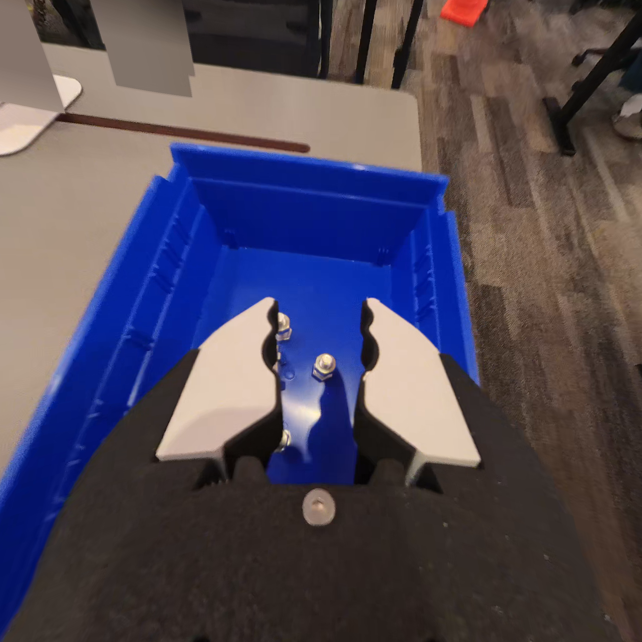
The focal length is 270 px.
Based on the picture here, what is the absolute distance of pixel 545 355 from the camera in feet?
3.532

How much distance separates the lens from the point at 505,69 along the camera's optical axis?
1950 millimetres

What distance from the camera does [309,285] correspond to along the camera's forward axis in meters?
0.276

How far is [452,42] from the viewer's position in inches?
81.44

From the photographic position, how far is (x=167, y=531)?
0.046 m

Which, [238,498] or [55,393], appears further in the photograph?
[55,393]

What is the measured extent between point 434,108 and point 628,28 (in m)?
0.872

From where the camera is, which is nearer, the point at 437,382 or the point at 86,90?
the point at 437,382

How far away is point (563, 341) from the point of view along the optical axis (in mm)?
1103

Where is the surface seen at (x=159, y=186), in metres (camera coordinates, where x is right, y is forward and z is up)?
(-0.113, 0.188, 0.094)

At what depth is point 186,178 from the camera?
0.712ft

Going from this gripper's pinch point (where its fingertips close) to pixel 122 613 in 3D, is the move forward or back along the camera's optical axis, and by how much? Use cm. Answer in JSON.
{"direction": "back", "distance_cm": 10.6}

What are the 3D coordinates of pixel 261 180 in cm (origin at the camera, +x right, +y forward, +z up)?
(-4.8, 21.7, 11.3)

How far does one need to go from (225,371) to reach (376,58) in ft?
8.698

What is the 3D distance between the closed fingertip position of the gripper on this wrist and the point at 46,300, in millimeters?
282

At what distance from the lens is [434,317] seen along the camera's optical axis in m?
0.189

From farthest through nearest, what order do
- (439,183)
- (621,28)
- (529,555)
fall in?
(621,28) → (439,183) → (529,555)

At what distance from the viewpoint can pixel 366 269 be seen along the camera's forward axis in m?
0.288

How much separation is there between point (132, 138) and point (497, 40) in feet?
10.197

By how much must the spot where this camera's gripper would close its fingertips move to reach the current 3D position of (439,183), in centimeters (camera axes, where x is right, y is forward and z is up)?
(9.1, 6.2, 9.6)

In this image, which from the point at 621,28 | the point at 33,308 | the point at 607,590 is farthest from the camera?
the point at 621,28

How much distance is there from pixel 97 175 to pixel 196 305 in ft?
0.765

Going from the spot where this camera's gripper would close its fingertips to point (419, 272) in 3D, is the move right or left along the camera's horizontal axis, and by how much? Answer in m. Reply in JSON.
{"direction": "right", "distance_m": 0.082}

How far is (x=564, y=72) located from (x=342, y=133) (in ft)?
9.320

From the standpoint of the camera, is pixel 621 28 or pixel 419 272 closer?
pixel 419 272

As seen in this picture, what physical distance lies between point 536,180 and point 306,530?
204.4 cm

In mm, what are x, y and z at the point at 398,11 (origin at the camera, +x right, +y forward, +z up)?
(644, 2241, 2577)
